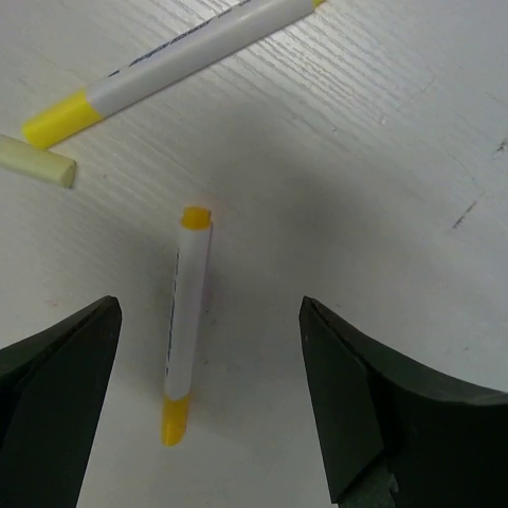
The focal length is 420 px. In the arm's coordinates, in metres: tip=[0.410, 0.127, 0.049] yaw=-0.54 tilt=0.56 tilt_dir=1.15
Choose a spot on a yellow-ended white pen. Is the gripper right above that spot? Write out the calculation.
Yellow-ended white pen: at (251, 20)
Where the gripper would land: (218, 272)
Offset right in the picture: about 0.012 m
Offset up in the picture: about 0.097 m
Picture right, in the arm's axes = (cos(yaw), sin(yaw)) = (cos(-0.54), sin(-0.54)) = (0.858, -0.514)
Picture up, in the arm's axes = (-sin(yaw), cos(yaw)) = (0.514, 0.858)
Move = offset right * picture right + offset up * picture up = 0.012 * (0.858, -0.514) + 0.097 * (0.514, 0.858) = (0.060, 0.077) m
Goal = tip + move = (0.410, 0.127) + (0.060, 0.077) = (0.470, 0.204) m
Distance to move = sqrt(0.060^2 + 0.077^2) = 0.098 m
Lined up (within 0.02 m)? 0.098 >= 0.02, so no
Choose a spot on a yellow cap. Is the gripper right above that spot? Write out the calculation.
Yellow cap: at (72, 115)
Where the gripper would land: (218, 272)
Offset right in the picture: about -0.055 m
Offset up in the picture: about 0.065 m
Picture right, in the arm's axes = (cos(yaw), sin(yaw)) = (cos(-0.54), sin(-0.54)) = (0.858, -0.514)
Picture up, in the arm's axes = (-sin(yaw), cos(yaw)) = (0.514, 0.858)
Move = offset right * picture right + offset up * picture up = -0.055 * (0.858, -0.514) + 0.065 * (0.514, 0.858) = (-0.014, 0.084) m
Goal = tip + move = (0.410, 0.127) + (-0.014, 0.084) = (0.396, 0.211) m
Distance to move = sqrt((-0.014)^2 + 0.084^2) = 0.085 m
Lined up (within 0.02 m)? 0.085 >= 0.02, so no
